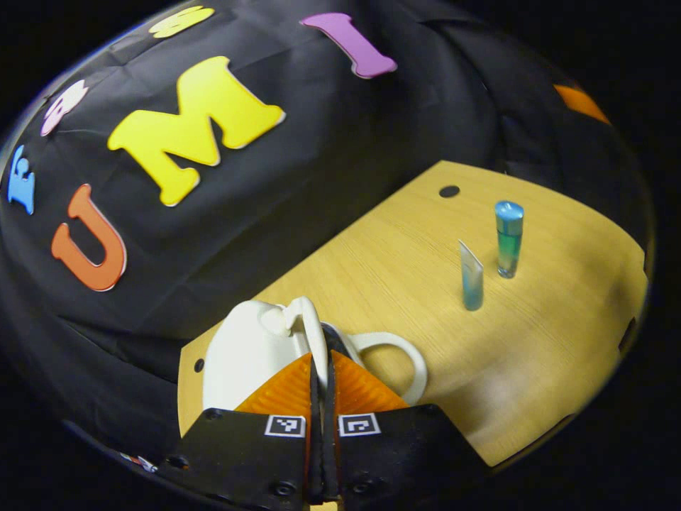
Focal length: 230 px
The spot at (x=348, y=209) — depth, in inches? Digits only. 23.9
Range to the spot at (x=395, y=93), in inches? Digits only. 18.0
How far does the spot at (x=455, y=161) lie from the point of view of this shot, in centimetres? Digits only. 63.2
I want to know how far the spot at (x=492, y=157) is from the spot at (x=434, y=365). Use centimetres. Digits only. 88.7
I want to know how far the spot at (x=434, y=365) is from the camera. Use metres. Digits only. 0.253
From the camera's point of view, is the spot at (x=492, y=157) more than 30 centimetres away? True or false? true
